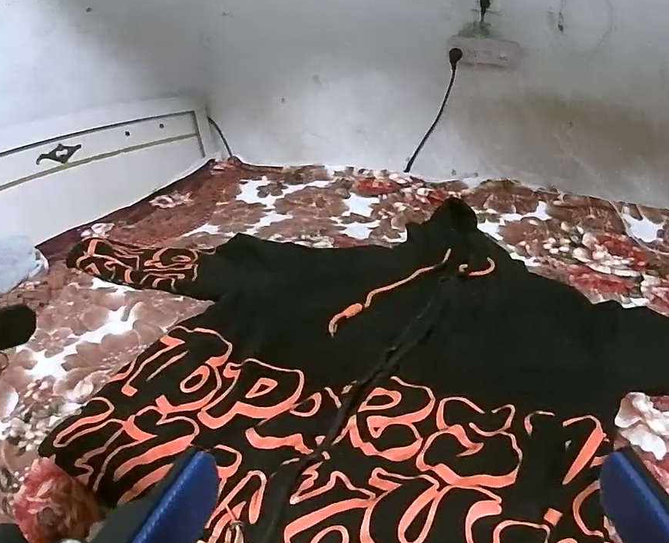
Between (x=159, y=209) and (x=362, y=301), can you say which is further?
(x=159, y=209)

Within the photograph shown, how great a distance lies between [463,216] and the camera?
997 mm

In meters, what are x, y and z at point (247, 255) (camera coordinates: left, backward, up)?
(0.166, -0.892, 0.032)

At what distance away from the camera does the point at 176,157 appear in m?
1.49

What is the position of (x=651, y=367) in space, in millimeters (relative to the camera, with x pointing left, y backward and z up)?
(-443, -545, -128)

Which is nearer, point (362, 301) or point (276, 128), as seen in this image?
point (362, 301)

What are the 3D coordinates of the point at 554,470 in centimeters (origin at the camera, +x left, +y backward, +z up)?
(-19.1, -35.6, -17.4)

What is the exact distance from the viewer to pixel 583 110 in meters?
1.07

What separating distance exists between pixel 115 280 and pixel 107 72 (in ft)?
2.67

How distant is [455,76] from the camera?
119.8 cm

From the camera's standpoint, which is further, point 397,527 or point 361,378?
point 361,378

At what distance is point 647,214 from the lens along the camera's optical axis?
101.7 centimetres

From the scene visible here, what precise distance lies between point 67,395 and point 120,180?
95.0 centimetres

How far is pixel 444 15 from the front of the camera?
1151 millimetres

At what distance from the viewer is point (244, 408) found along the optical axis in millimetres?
470

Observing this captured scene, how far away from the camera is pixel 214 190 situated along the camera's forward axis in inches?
53.61

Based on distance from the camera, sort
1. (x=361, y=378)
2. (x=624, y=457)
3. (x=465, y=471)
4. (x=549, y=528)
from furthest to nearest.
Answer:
(x=361, y=378) → (x=465, y=471) → (x=549, y=528) → (x=624, y=457)

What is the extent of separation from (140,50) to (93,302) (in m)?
1.01

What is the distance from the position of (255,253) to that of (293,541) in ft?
2.08

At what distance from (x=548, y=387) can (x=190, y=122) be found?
145.4 centimetres

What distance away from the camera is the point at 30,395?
478 millimetres

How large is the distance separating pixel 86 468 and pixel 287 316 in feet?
1.21

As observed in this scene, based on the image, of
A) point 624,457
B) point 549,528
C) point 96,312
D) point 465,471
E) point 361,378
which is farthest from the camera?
point 96,312
